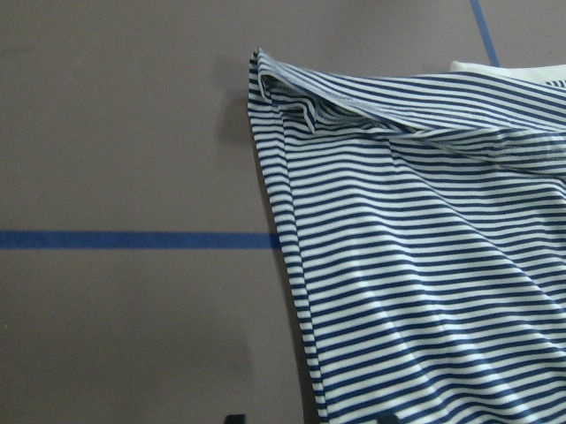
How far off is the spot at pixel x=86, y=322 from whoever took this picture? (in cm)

Approximately 20 centimetres.

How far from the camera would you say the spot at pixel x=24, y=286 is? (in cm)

Approximately 20 centimetres.

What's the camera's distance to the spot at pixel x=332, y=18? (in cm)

Approximately 32 centimetres.

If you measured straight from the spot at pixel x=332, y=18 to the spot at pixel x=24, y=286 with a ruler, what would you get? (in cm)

Approximately 27 centimetres.

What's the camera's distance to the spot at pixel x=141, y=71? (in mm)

Approximately 257 millimetres.

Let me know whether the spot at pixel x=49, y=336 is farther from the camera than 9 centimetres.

Yes.

